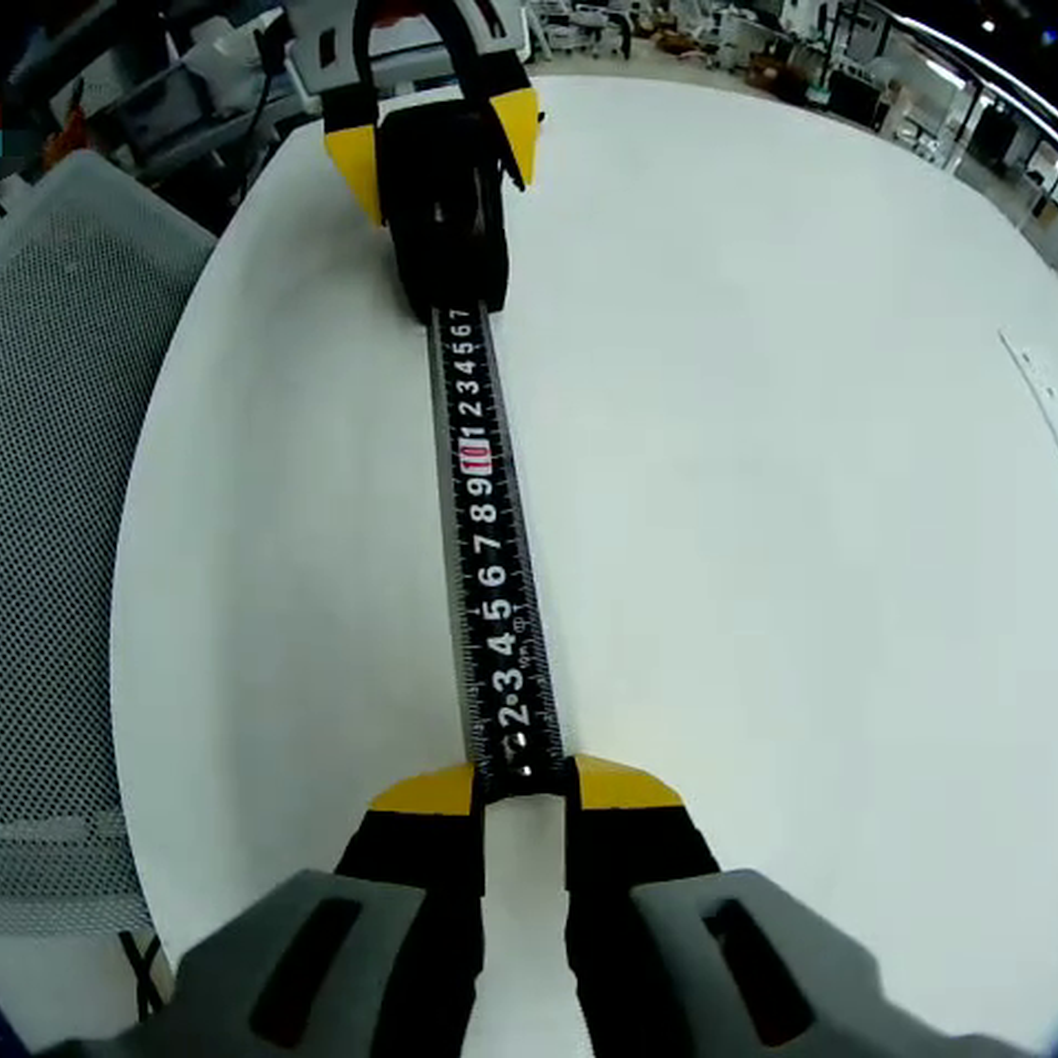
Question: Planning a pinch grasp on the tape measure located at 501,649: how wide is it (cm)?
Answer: around 2.4 centimeters

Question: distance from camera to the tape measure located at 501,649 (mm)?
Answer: around 126 millimeters

